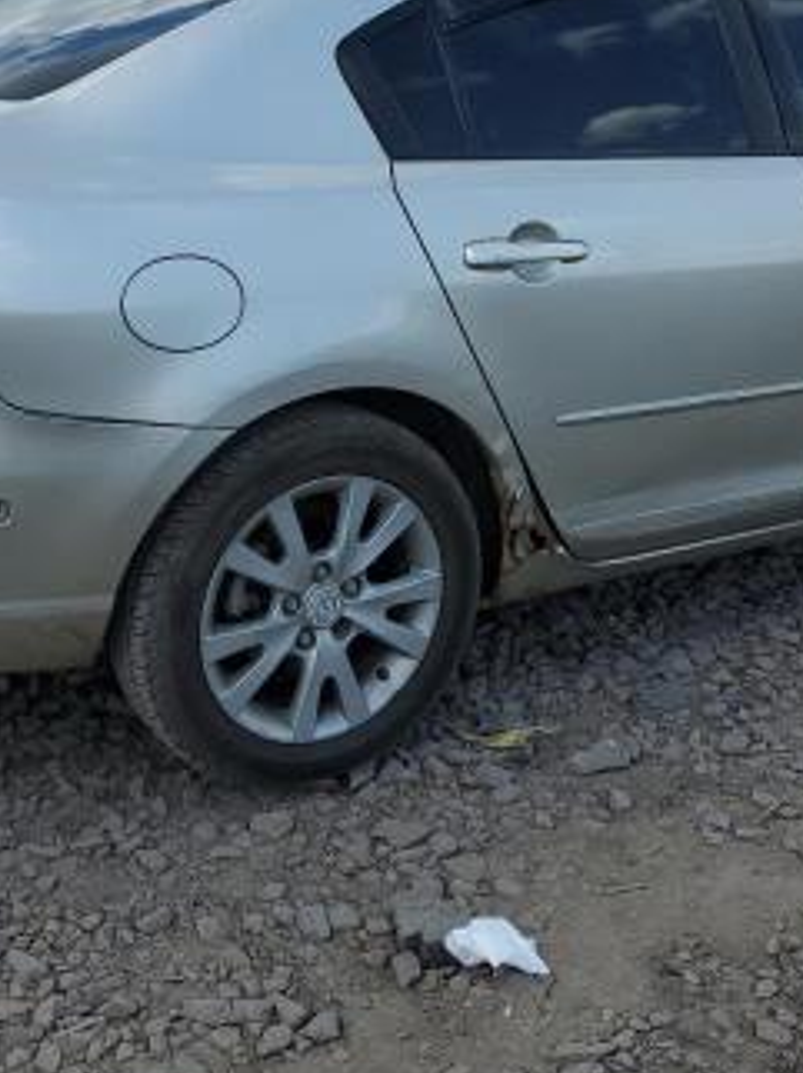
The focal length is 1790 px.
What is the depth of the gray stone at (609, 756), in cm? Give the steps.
Edge pixels: (570, 762), (641, 750)
True span ≈ 13.9 cm
Apparent span = √((641 − 570)² + (762 − 750)²) = 72 px
Depth = focal length × true span / apparent span = 1790 × 13.9 / 72 = 345.6 cm
